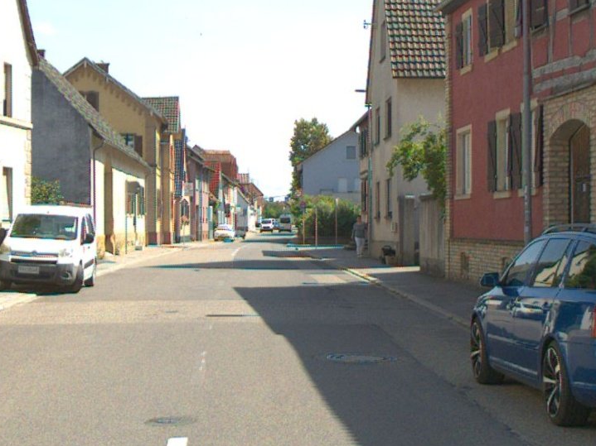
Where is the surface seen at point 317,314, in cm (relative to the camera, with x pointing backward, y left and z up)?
(-2057, -29, -135)

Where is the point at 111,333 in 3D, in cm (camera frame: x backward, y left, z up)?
(-1741, 243, -137)

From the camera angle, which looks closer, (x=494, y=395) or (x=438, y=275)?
(x=494, y=395)

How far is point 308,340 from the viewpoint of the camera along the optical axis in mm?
16341

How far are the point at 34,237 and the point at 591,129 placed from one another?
11871mm

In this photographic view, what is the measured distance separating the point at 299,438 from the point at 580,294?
228 centimetres

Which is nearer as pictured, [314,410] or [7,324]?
[314,410]

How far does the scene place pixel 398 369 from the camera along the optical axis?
13408 millimetres

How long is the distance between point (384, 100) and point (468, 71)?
17732mm

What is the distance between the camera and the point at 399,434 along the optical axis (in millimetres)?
9418

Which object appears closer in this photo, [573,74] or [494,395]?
[494,395]

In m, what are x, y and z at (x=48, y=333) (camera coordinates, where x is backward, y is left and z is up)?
(-17.43, 3.28, -1.38)

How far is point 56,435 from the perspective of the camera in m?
9.24

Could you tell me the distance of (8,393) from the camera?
11420 mm

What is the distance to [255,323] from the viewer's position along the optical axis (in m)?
19.1

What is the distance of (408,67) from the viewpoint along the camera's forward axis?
1727 inches

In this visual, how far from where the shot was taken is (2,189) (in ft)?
114

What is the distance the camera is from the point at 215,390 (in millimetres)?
11595

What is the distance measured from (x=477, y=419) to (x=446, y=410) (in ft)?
1.17

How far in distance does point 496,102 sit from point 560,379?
18.0m

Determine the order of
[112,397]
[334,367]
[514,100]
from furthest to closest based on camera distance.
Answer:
[514,100] > [334,367] > [112,397]

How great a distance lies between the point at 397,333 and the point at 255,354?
3469 mm

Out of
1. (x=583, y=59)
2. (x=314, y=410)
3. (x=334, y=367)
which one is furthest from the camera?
(x=583, y=59)
